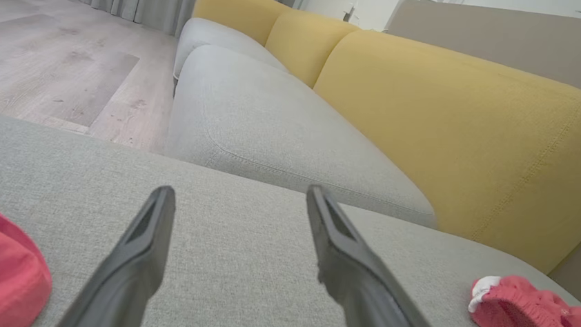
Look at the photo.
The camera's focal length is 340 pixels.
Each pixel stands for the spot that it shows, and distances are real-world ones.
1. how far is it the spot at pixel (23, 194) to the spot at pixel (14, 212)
It comes to 0.023 metres.
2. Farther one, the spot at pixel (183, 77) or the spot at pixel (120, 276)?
I think the spot at pixel (183, 77).
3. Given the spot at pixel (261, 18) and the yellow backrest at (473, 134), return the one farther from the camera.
The spot at pixel (261, 18) is more distant.
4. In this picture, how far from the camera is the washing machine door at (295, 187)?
I can't find the washing machine door in this picture.
